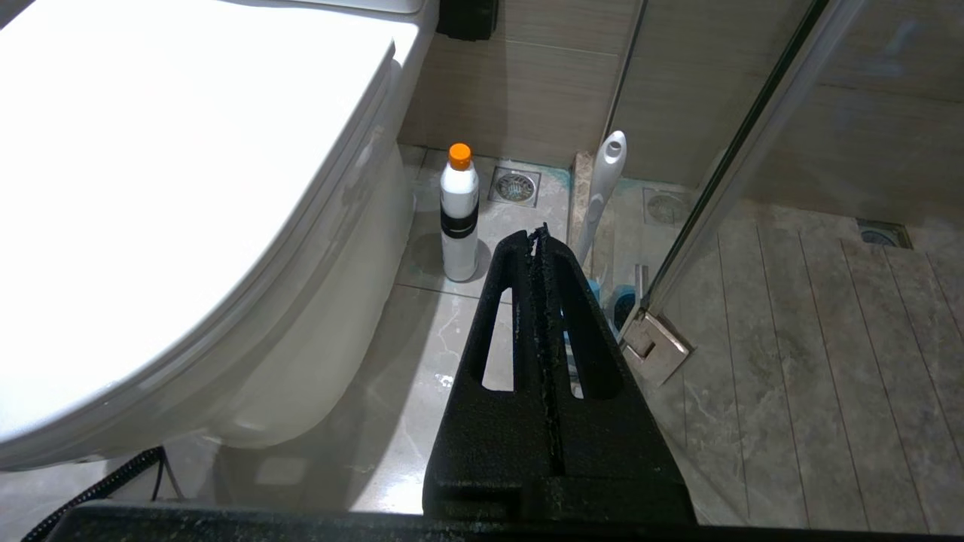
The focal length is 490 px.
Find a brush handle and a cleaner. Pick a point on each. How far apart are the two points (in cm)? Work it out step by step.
Brush handle: pixel (602, 187), depth ~ 49.3 cm
Cleaner: pixel (459, 214), depth ~ 74.1 cm
Difference in the image plane ~ 15.6 cm
Depth difference = 74.1 - 49.3 = 24.8 cm
Distance = sqrt(difference in the image plane**2 + depth difference**2) = sqrt(15.6**2 + 24.8**2) = 29.3 cm
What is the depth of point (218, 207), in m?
0.391
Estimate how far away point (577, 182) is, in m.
0.988
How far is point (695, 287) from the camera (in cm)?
42.0
